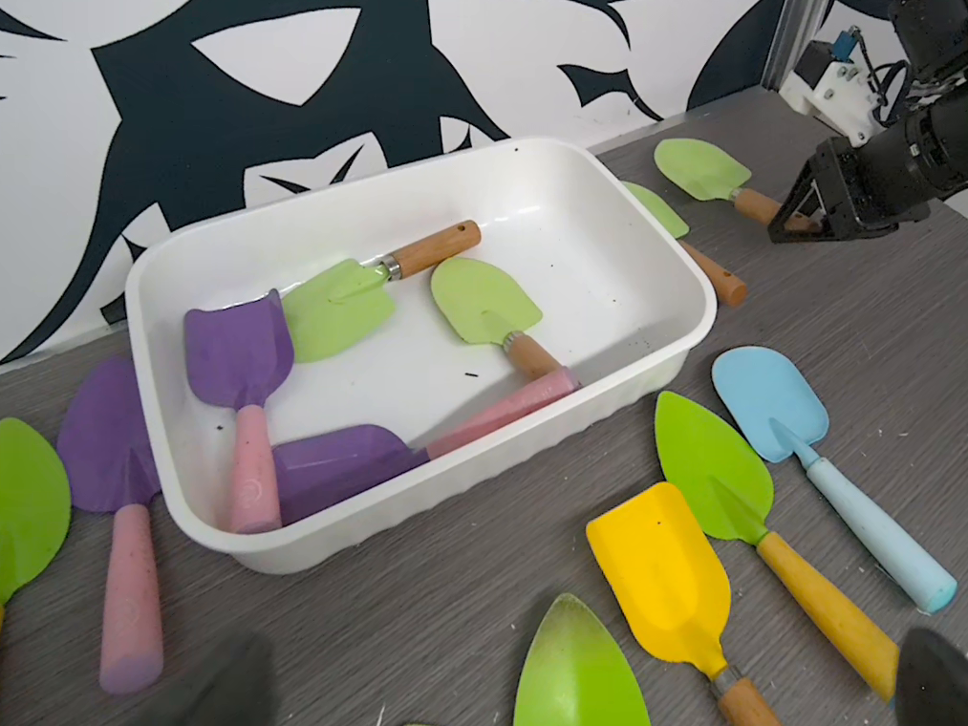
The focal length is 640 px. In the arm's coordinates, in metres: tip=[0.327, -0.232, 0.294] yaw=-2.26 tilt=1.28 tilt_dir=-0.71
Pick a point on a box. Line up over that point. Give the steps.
Box: at (637, 386)
Where the gripper would land: below the image
Error right in the image ≈ 0.063 m
Error up in the image ≈ 0.245 m
Image right, in the arm's axes = (cos(yaw), sin(yaw)) = (cos(-2.26), sin(-2.26)) = (-0.636, -0.772)
Image up, in the arm's axes = (-sin(yaw), cos(yaw)) = (0.772, -0.636)
Move = error right · image right + error up · image up = 0.063 · (-0.636, -0.772) + 0.245 · (0.772, -0.636) = (0.149, -0.204) m
New position = tip + move = (0.327, -0.232) + (0.149, -0.204) = (0.476, -0.436) m
Length of the move = √(0.149² + (-0.204)²) = 0.253 m
Lined up already (within 0.02 m)? 0.253 ≥ 0.02, so no
